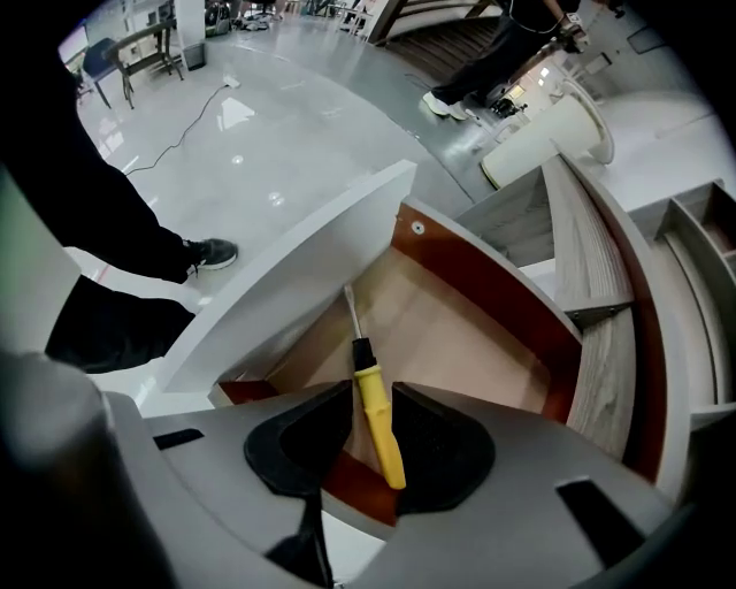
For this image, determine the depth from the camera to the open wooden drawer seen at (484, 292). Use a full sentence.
The open wooden drawer seen at (484, 292) sits about 13.5 cm away.
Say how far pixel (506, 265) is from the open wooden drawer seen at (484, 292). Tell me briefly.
I'd say 3.5 cm.
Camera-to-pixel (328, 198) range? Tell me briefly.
69.2 cm or so.
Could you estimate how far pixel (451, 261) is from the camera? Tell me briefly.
I'd estimate 13.7 cm.
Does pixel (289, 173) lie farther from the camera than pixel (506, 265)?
Yes.
